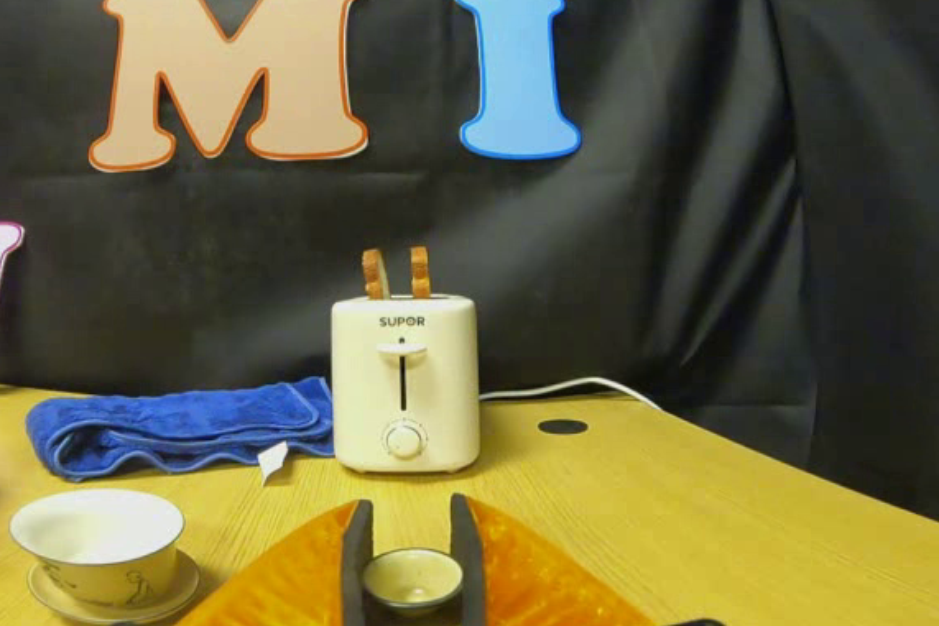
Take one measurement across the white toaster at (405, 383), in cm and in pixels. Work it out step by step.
True size ≈ 14.2 cm
Edges: (331, 386), (477, 382)
Apparent size = √((477 − 331)² + (386 − 382)²) = 146 px
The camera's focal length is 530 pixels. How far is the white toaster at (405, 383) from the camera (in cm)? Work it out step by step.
Distance = focal length × true size ÷ apparent size = 530 × 14.2 ÷ 146 = 51.5 cm
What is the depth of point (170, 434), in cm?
50.1
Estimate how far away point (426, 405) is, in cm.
48.2
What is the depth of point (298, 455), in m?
0.55
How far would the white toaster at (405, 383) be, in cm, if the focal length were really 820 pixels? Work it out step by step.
Distance = focal length × true size ÷ apparent size = 820 × 14.2 ÷ 146 = 79.8 cm
